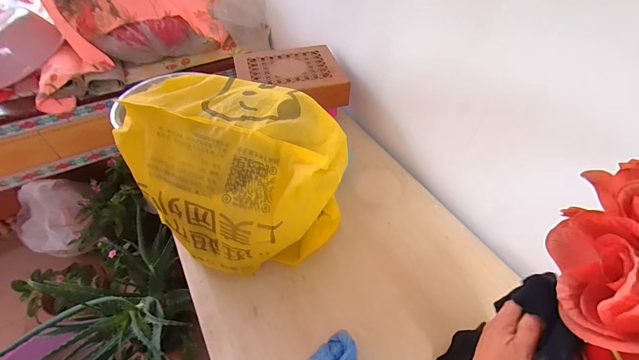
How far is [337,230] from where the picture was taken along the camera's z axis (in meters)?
0.690

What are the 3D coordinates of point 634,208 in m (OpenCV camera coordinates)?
(0.233, 0.021, 0.225)

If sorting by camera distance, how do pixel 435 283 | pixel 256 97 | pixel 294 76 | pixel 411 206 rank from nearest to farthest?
pixel 256 97
pixel 435 283
pixel 411 206
pixel 294 76

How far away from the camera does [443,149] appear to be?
2.416 ft

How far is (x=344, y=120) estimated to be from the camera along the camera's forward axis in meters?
0.979

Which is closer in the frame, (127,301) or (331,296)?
(331,296)

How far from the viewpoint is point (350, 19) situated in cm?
92.1

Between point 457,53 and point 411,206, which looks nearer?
point 457,53

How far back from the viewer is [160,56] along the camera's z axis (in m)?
1.267

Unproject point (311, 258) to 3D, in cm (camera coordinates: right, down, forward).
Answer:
(-1.6, 16.8, 65.3)

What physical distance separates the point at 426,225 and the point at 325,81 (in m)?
0.465

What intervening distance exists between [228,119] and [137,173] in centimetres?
17.6

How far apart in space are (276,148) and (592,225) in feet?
1.324

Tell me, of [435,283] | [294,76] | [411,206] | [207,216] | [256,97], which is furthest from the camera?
[294,76]

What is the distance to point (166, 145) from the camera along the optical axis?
0.496 m

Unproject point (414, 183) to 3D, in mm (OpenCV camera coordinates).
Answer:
(253, 10, 814)

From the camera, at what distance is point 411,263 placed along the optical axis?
2.168 feet

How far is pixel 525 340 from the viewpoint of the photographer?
335 mm

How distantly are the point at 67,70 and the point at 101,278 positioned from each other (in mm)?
795

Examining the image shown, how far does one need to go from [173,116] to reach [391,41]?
22.46 inches

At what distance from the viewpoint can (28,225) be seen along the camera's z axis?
4.537 ft

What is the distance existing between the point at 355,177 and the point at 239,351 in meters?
0.480

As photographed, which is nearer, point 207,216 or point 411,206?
point 207,216
